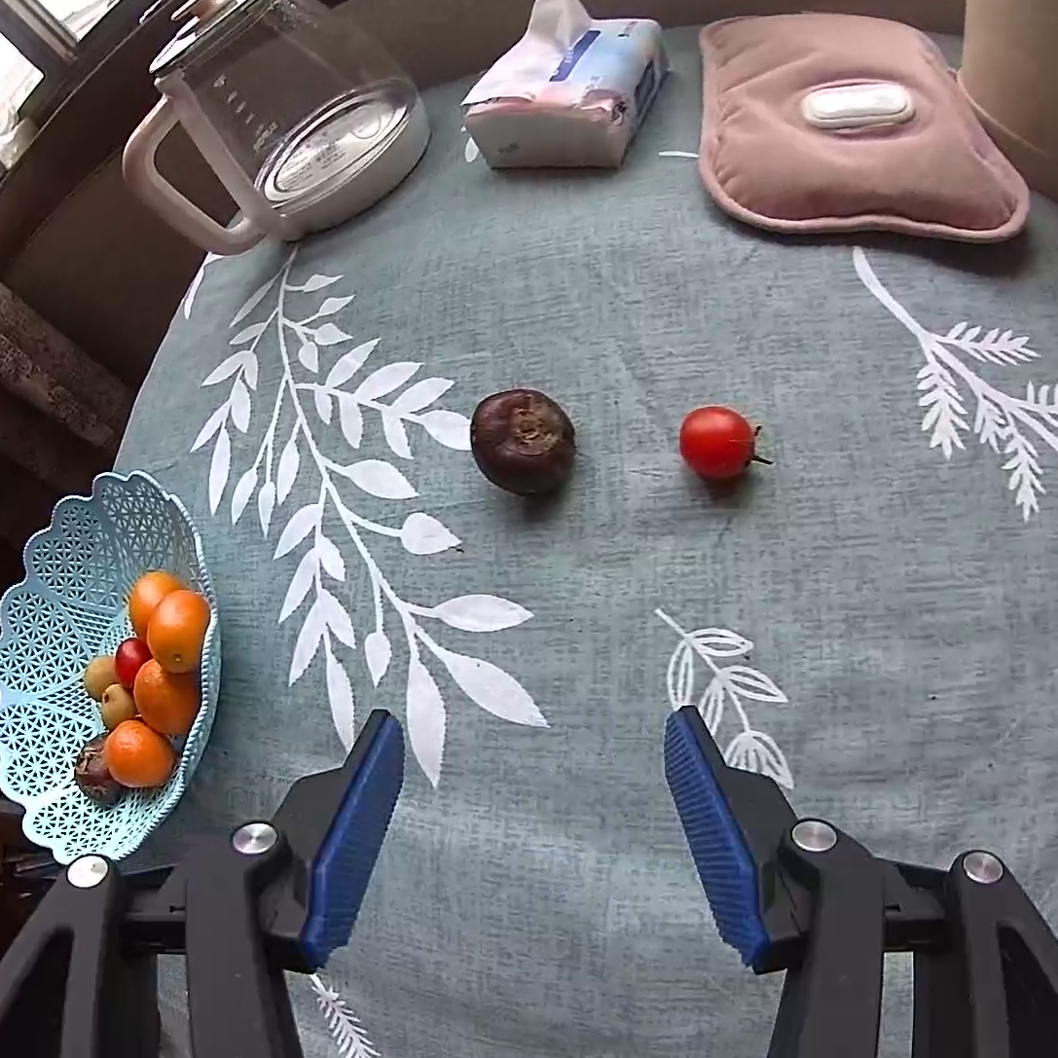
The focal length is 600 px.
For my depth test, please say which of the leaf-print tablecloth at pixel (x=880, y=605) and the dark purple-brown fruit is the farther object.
the dark purple-brown fruit
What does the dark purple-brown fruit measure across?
roughly 4.1 cm
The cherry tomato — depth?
roughly 20.2 cm
